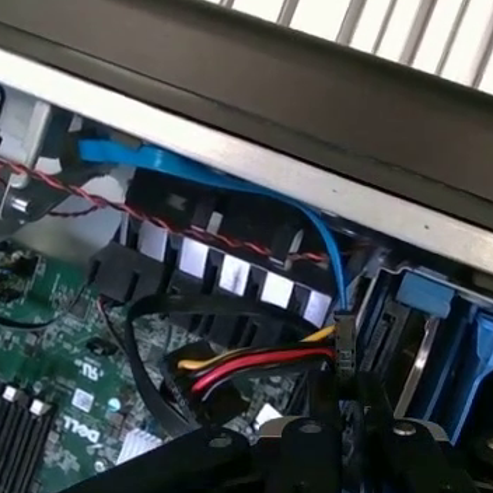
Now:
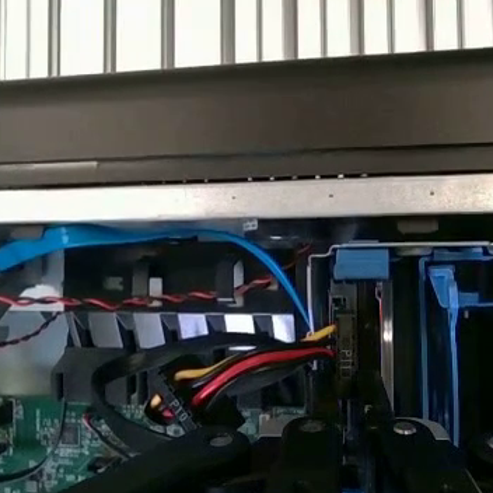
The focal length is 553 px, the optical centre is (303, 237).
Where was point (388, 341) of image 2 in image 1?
[419, 368]
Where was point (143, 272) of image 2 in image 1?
[209, 204]
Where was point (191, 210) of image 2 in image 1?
[289, 186]
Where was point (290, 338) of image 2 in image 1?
[319, 319]
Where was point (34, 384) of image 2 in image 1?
[63, 250]
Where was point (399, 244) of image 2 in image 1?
[466, 290]
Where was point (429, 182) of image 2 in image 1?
out of view
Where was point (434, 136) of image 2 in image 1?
out of view
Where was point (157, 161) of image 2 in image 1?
[275, 127]
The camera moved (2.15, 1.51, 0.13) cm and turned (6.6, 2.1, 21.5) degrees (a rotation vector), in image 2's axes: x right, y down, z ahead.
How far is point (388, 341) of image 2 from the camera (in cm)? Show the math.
In image 1: (419, 368)
Lens distortion: small
With the camera's turn undone = (419, 368) rotated by (-6.6, -2.1, -21.5) degrees = (454, 385)
Parallax in x = 454 - 388 = 66 px
Pixels from centre = 454 - 303 = 151 px
Depth = (focal length * move right - pixels from centre * move ahead) / parallax = (553 * 2.15 - 151 * 0.13) / 66 = (1188.95 - 19.63) / 66 = 1169.32 / 66 = 17.7 cm
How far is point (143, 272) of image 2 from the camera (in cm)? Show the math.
In image 1: (209, 204)
Lens distortion: small
With the camera's turn undone = (209, 204) rotated by (-6.6, -2.1, -21.5) degrees = (194, 307)
Parallax in x = 194 - 143 = 51 px
Pixels from centre = 194 - 303 = -109 px
Depth = (focal length * move right - pixels from centre * move ahead) / parallax = (553 * 2.15 - (-109) * 0.13) / 51 = (1188.95 - (-14.17)) / 51 = 1203.12 / 51 = 23.6 cm
